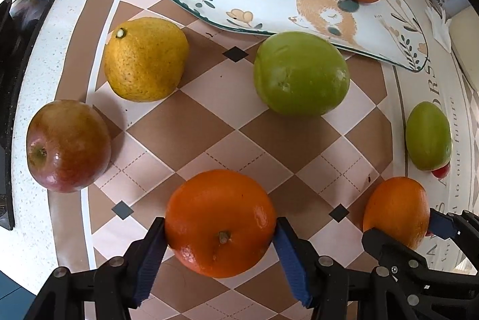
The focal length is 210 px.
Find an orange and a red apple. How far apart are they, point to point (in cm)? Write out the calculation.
Orange: pixel (219, 223), depth ≈ 9.3 cm
Red apple: pixel (68, 146), depth ≈ 9.6 cm
Offset in the image plane ≈ 9.5 cm
Depth offset = 9.6 - 9.3 = 0.3 cm
Straight-line distance = sqrt(offset in the image plane^2 + depth offset^2) = sqrt(9.5^2 + 0.3^2) = 9.5 cm
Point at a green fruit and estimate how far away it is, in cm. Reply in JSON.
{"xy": [301, 73], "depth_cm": 9.0}
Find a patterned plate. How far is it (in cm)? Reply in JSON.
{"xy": [251, 1], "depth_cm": 13.3}
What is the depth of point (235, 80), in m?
0.140
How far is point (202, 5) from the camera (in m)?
0.126
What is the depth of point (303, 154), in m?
0.139
